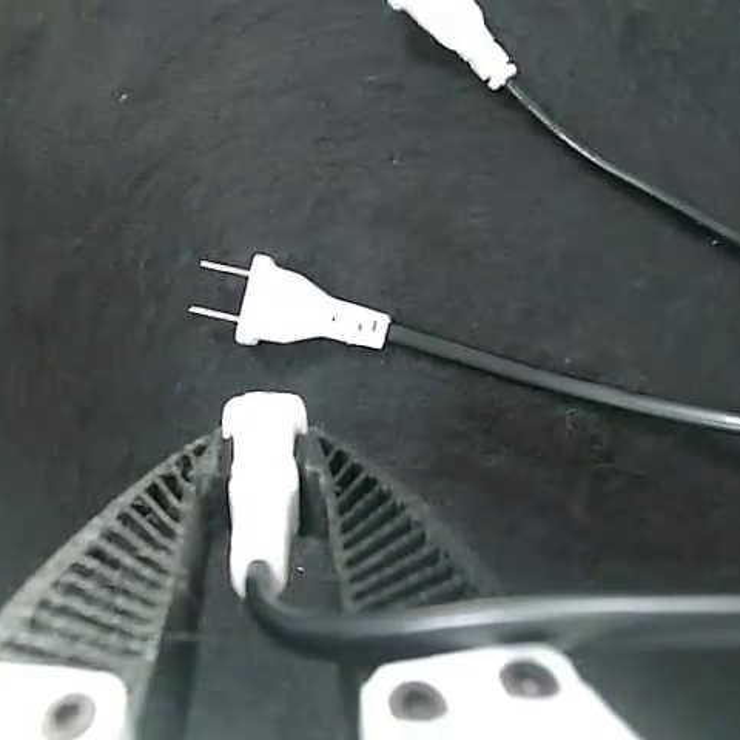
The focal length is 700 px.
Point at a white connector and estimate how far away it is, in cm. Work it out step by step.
Location: (261, 501)
Opposite edges: (228, 494), (299, 494)
Size in pixels = 299 - 228 = 71 px
True size ≈ 1.2 cm
Distance from the camera = focal length × true size / size in pixels = 700 × 1.2 / 71 = 11.8 cm
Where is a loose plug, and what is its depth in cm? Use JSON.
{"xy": [304, 319], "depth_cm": 18.3}
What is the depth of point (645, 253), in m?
0.18
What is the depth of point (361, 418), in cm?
18.5
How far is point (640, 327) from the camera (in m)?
0.18
